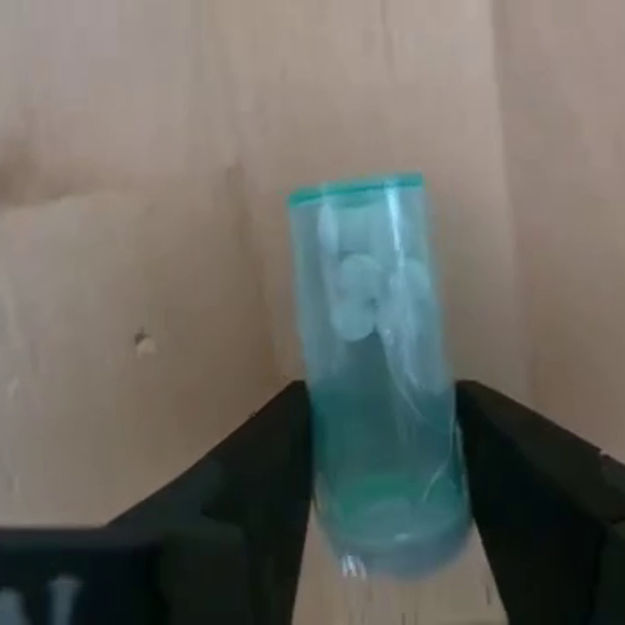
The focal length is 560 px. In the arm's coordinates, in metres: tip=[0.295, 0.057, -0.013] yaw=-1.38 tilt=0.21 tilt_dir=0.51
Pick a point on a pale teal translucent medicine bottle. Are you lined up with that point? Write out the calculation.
Pale teal translucent medicine bottle: at (370, 330)
Spot straight below the gripper: (391, 406)
Gap right in the image ~ -0.003 m
Gap up in the image ~ 0.020 m
Image right, in the arm's axes = (cos(yaw), sin(yaw)) = (cos(-1.38), sin(-1.38)) = (0.190, -0.982)
Image up, in the arm's axes = (-sin(yaw), cos(yaw)) = (0.982, 0.190)
Move = gap right * image right + gap up * image up = -0.003 * (0.190, -0.982) + 0.020 * (0.982, 0.190) = (0.019, 0.007) m
New position = tip + move = (0.295, 0.057) + (0.019, 0.007) = (0.314, 0.064) m
Distance to move = sqrt(0.019**2 + 0.007**2) = 0.02025 m
Lined up (within 0.02 m)? 0.02025 >= 0.02, so no
